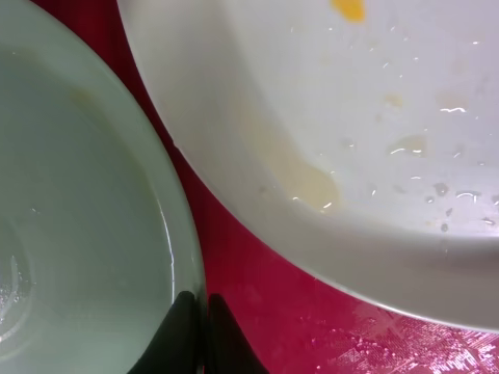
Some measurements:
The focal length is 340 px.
Q: I'd like to know the vertical offset, gripper frame, from my fingers' line to the white plate seen at (369, 136).
A: up 4.5 cm
Q: Is the white plate seen at (369, 136) on the left or right of the gripper as seen in the photo?
A: right
Q: In this picture, how far from the camera is the white plate seen at (369, 136)?
A: 9.2 cm
